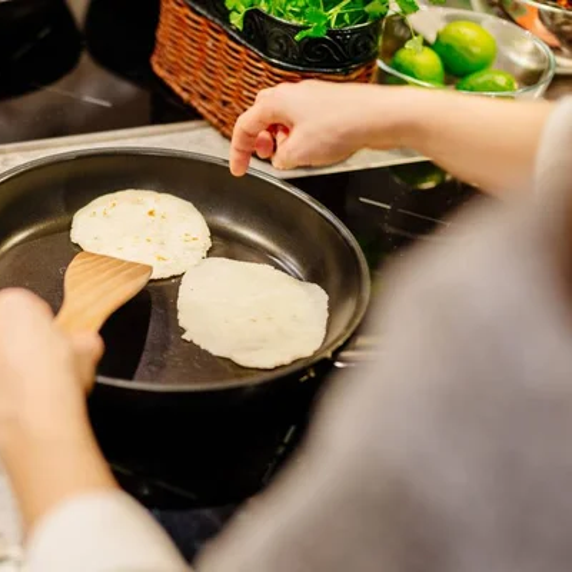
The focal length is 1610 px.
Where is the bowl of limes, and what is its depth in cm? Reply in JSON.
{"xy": [464, 55], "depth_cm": 153.8}
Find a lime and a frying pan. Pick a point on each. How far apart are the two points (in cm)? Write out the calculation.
Lime: at (488, 82), depth ~ 149.1 cm
Frying pan: at (143, 338), depth ~ 120.9 cm
Offset in the image plane ~ 39.3 cm
Depth offset = 149.1 - 120.9 = 28.2 cm
Distance = sqrt(offset in the image plane**2 + depth offset**2) = sqrt(39.3**2 + 28.2**2) = 48.4 cm
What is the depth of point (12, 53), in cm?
162.2
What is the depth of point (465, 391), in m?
0.791
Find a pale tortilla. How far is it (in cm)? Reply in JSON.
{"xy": [252, 313], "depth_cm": 123.4}
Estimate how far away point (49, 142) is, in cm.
145.7
